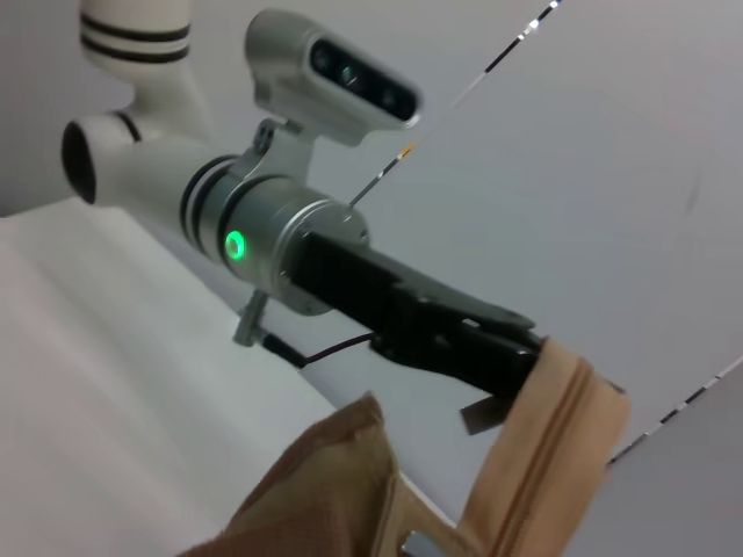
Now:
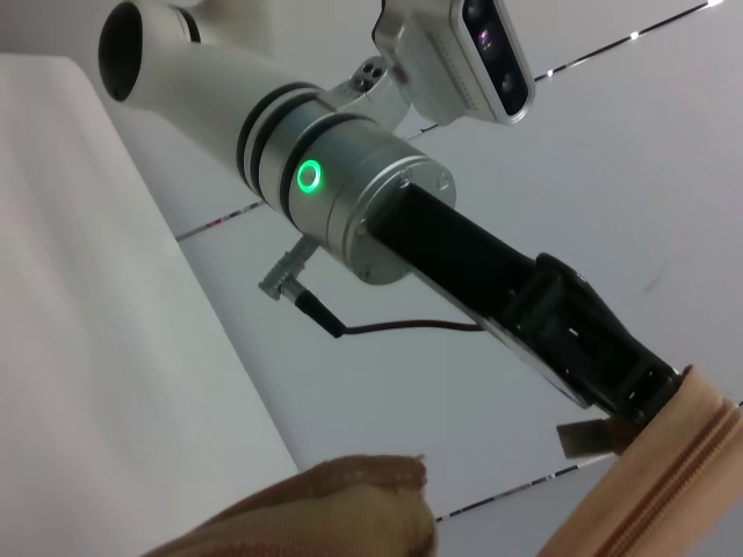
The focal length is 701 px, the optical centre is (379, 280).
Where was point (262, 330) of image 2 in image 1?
[329, 374]
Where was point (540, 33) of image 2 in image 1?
[480, 20]
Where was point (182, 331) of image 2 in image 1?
[249, 398]
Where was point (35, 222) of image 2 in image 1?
[83, 347]
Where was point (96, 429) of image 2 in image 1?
[182, 506]
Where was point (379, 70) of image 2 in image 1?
[271, 130]
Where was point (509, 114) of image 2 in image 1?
[403, 120]
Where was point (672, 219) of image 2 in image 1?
[673, 143]
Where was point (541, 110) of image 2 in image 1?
[508, 89]
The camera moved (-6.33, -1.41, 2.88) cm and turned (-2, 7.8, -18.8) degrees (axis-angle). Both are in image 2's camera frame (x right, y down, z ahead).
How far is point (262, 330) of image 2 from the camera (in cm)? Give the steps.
Match in image 1: (329, 374)
Lens distortion: small
Without the rotation = (329, 374) rotated by (2, -7.8, 18.8) degrees = (209, 314)
Parallax in x = 209 - 262 = -53 px
Pixels from centre = 209 - 379 = -170 px
Depth = (focal length × move right - pixels from centre × move ahead) / parallax = (701 × (-6.33) - (-170) × 2.88) / (-53) = (-4437.33 - (-489.6)) / (-53) = -3947.73 / (-53) = 74.5 cm
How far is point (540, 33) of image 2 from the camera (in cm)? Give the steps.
Match in image 1: (480, 20)
Lens distortion: small
Without the rotation = (480, 20) rotated by (2, -7.8, 18.8) degrees = (468, 28)
Parallax in x = 468 - 540 = -72 px
Pixels from centre = 468 - 379 = 89 px
Depth = (focal length × move right - pixels from centre × move ahead) / parallax = (701 × (-6.33) - 89 × 2.88) / (-72) = (-4437.33 - 256.32) / (-72) = -4693.65 / (-72) = 65.2 cm
